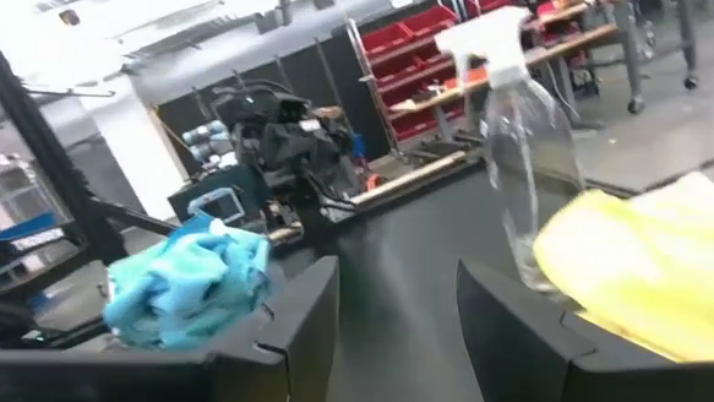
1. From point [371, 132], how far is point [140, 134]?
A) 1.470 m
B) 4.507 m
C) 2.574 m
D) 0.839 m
C)
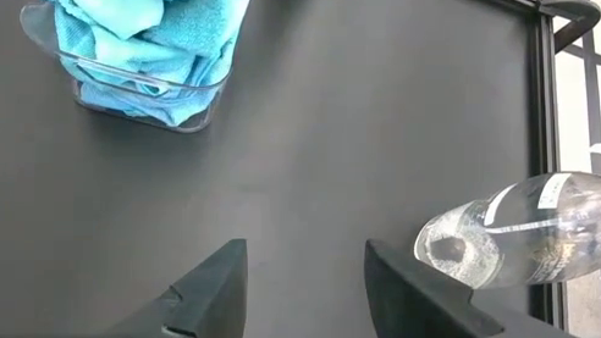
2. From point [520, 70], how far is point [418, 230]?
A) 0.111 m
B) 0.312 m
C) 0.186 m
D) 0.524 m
B)
